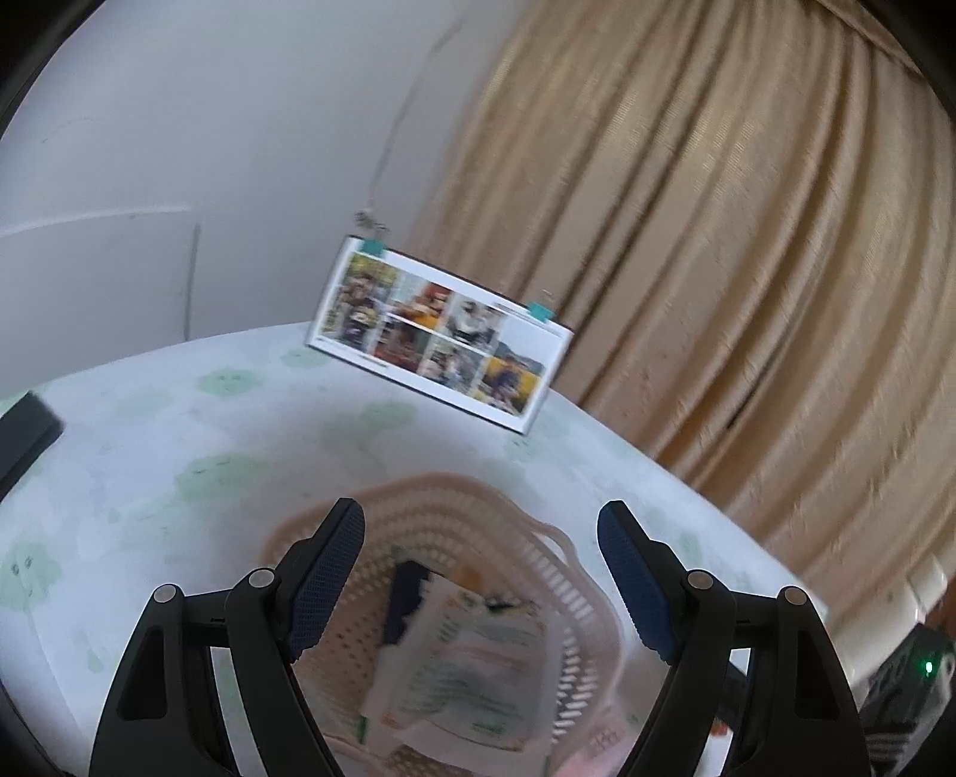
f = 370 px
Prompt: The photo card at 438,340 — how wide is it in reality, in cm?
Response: 14.0 centimetres

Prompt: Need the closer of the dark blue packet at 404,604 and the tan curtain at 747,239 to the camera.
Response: The dark blue packet

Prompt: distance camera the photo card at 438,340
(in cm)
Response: 41.8 centimetres

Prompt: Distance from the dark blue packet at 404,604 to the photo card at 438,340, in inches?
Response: 11.9 inches

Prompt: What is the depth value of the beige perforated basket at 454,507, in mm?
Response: 230 millimetres

